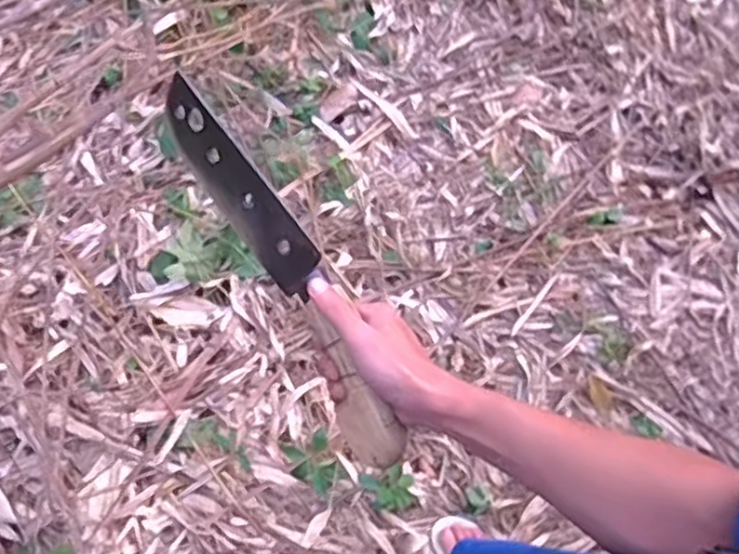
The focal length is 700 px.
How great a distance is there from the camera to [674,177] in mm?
1842

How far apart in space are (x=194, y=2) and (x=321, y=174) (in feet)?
1.768

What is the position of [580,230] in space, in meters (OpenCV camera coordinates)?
(0.527, -0.118, 1.739)

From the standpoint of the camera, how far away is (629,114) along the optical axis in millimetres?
1925

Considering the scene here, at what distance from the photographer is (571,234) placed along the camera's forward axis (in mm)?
1725

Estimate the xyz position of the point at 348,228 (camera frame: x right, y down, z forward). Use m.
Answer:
(-0.053, -0.123, 1.746)

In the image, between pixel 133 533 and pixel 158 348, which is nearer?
pixel 133 533

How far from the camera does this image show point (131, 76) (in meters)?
1.938

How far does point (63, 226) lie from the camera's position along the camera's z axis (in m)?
1.721

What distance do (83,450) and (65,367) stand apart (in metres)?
0.200

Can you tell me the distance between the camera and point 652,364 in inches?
62.49

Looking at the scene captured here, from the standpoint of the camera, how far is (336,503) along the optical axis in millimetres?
1447

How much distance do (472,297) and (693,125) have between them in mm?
847

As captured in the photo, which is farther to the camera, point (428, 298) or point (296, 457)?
point (428, 298)

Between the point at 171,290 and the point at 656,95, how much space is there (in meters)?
1.424

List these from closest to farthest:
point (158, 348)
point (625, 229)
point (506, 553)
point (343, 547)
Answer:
point (506, 553), point (343, 547), point (158, 348), point (625, 229)

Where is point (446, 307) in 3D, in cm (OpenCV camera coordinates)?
(18.0, 7.1, 163.3)

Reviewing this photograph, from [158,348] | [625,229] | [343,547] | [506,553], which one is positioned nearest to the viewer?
[506,553]

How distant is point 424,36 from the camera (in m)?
2.020

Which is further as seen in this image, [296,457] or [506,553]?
[296,457]

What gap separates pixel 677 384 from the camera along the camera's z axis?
1568mm

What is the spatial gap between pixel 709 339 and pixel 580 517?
4.352 feet

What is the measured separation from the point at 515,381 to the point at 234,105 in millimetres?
1018
